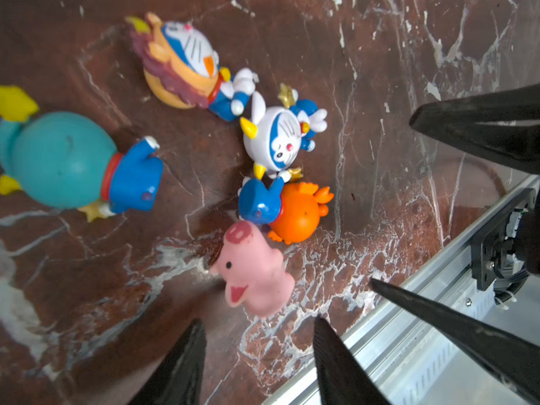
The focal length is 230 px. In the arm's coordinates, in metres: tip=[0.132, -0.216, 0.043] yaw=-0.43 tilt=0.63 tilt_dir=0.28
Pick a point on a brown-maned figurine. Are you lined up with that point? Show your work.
Brown-maned figurine: pixel (181, 66)
Where the gripper would land if it went straight down: (224, 295)
Gap right in the picture: about -0.027 m
Gap up in the picture: about 0.097 m
Picture right, in the arm's axes = (cos(yaw), sin(yaw)) = (cos(-0.43), sin(-0.43)) = (0.909, -0.417)
Picture up, in the arm's axes = (-sin(yaw), cos(yaw)) = (0.417, 0.909)
Move = gap right * picture right + gap up * picture up = -0.027 * (0.909, -0.417) + 0.097 * (0.417, 0.909) = (0.016, 0.099) m
Goal = tip + move = (0.132, -0.216) + (0.016, 0.099) = (0.148, -0.117) m
Length of the move = sqrt(0.016^2 + 0.099^2) = 0.100 m
Lined up (within 0.02 m)? 0.100 >= 0.02, so no
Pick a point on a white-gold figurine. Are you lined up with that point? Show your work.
White-gold figurine: pixel (275, 140)
Where the gripper would land if it went straight down: (224, 295)
Gap right in the picture: about 0.015 m
Gap up in the picture: about 0.076 m
Picture right, in the arm's axes = (cos(yaw), sin(yaw)) = (cos(-0.43), sin(-0.43)) = (0.909, -0.417)
Picture up, in the arm's axes = (-sin(yaw), cos(yaw)) = (0.417, 0.909)
Move = gap right * picture right + gap up * picture up = 0.015 * (0.909, -0.417) + 0.076 * (0.417, 0.909) = (0.045, 0.063) m
Goal = tip + move = (0.132, -0.216) + (0.045, 0.063) = (0.177, -0.153) m
Length of the move = sqrt(0.045^2 + 0.063^2) = 0.077 m
Lined up (within 0.02 m)? 0.077 >= 0.02, so no
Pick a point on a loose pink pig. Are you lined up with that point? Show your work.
Loose pink pig: pixel (252, 273)
Where the gripper would land if it went straight down: (224, 295)
Gap right in the picture: about 0.001 m
Gap up in the picture: about 0.021 m
Picture right, in the arm's axes = (cos(yaw), sin(yaw)) = (cos(-0.43), sin(-0.43)) = (0.909, -0.417)
Picture up, in the arm's axes = (-sin(yaw), cos(yaw)) = (0.417, 0.909)
Move = gap right * picture right + gap up * picture up = 0.001 * (0.909, -0.417) + 0.021 * (0.417, 0.909) = (0.010, 0.019) m
Goal = tip + move = (0.132, -0.216) + (0.010, 0.019) = (0.142, -0.197) m
Length of the move = sqrt(0.010^2 + 0.019^2) = 0.021 m
Lined up (within 0.02 m)? 0.021 >= 0.02, so no
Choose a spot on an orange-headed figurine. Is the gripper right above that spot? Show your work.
Orange-headed figurine: pixel (297, 214)
Where the gripper would land if it went straight down: (224, 295)
Gap right in the picture: about 0.029 m
Gap up in the picture: about 0.044 m
Picture right, in the arm's axes = (cos(yaw), sin(yaw)) = (cos(-0.43), sin(-0.43)) = (0.909, -0.417)
Picture up, in the arm's axes = (-sin(yaw), cos(yaw)) = (0.417, 0.909)
Move = gap right * picture right + gap up * picture up = 0.029 * (0.909, -0.417) + 0.044 * (0.417, 0.909) = (0.045, 0.028) m
Goal = tip + move = (0.132, -0.216) + (0.045, 0.028) = (0.177, -0.188) m
Length of the move = sqrt(0.045^2 + 0.028^2) = 0.053 m
Lined up (within 0.02 m)? 0.053 >= 0.02, so no
